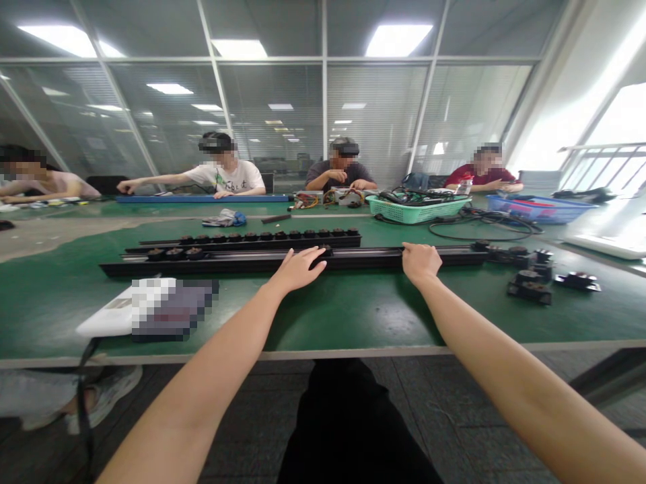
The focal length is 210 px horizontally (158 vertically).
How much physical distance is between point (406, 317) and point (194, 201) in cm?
150.5

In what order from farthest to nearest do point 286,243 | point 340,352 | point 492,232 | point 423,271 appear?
point 492,232
point 286,243
point 423,271
point 340,352

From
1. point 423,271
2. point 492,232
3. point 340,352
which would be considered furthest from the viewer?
point 492,232

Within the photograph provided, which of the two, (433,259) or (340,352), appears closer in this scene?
(340,352)

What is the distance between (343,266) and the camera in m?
0.486

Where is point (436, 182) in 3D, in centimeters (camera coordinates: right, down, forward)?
(129.8, -89.5, 243.2)

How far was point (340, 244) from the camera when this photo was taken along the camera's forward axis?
610mm

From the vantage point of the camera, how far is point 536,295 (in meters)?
0.374

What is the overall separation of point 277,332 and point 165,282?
0.280m

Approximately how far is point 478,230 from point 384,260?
20.36 inches

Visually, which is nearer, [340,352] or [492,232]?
[340,352]

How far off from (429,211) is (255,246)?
2.375 feet

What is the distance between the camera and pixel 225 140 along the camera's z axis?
1.496 m

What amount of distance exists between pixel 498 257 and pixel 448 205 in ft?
1.702

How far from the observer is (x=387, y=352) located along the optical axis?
0.271 metres

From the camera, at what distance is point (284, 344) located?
285mm

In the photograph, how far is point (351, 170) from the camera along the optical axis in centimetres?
176.3

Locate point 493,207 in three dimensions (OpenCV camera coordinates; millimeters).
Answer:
(821, -218, 1020)

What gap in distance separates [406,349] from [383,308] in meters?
0.096

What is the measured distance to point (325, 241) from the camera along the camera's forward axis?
0.613 meters

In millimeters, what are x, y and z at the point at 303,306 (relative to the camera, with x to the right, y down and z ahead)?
(-34, 148, 357)

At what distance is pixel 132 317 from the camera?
0.946 ft
